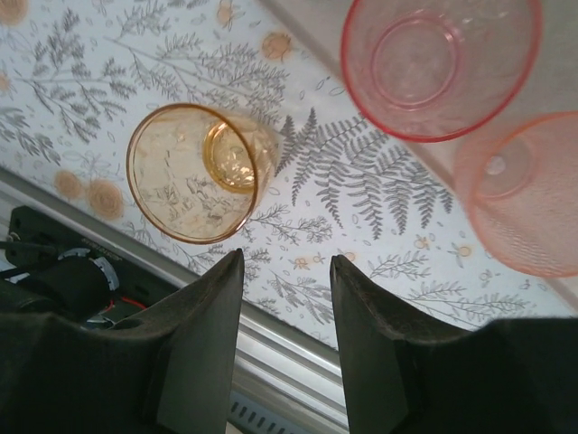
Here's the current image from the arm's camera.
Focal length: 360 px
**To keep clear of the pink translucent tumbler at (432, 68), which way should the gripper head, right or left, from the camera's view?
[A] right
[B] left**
B

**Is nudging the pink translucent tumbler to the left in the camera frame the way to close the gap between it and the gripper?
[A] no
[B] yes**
B

